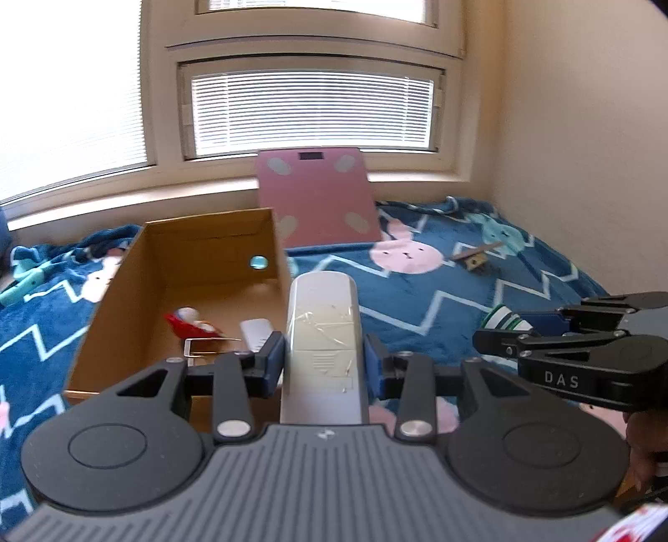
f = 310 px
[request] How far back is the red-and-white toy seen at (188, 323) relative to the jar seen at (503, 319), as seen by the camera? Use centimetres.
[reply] 17.9 cm
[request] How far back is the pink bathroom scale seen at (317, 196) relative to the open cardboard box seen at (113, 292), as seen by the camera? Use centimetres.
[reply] 37.5 cm
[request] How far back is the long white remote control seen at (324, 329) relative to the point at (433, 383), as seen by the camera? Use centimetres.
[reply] 7.0 cm
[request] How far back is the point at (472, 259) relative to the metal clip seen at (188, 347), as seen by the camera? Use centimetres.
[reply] 19.0 cm
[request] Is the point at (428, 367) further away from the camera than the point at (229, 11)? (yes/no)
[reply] no
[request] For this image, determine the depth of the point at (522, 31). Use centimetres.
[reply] 51.3 cm
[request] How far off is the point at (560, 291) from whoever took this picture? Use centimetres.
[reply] 50.2 cm
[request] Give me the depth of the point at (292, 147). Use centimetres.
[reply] 76.0 cm
